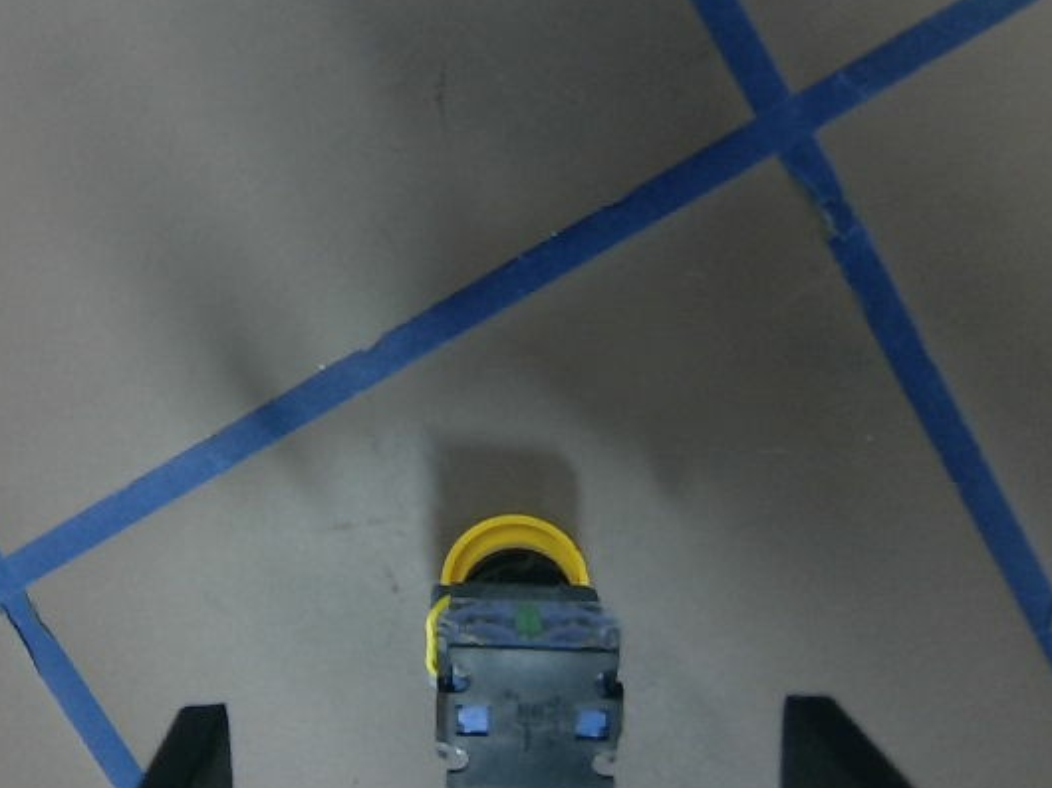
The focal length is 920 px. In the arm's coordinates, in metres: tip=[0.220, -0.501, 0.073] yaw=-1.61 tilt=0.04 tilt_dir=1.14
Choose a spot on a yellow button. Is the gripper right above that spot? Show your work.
Yellow button: pixel (519, 654)
Going straight down, the gripper lands at: (497, 682)
Error right in the image ≈ 0.005 m
Error up in the image ≈ 0.005 m
Image right, in the arm's axes = (cos(yaw), sin(yaw)) = (cos(-1.61), sin(-1.61)) = (-0.039, -0.999)
Image up, in the arm's axes = (-sin(yaw), cos(yaw)) = (0.999, -0.039)
Move = error right × image right + error up × image up = 0.005 × (-0.039, -0.999) + 0.005 × (0.999, -0.039) = (0.005, -0.005) m
Target = tip + move = (0.220, -0.501) + (0.005, -0.005) = (0.225, -0.506) m
Length of the move = √(0.005² + (-0.005)²) = 0.007 m
Lined up (within 0.02 m)? 0.007 < 0.02, so yes
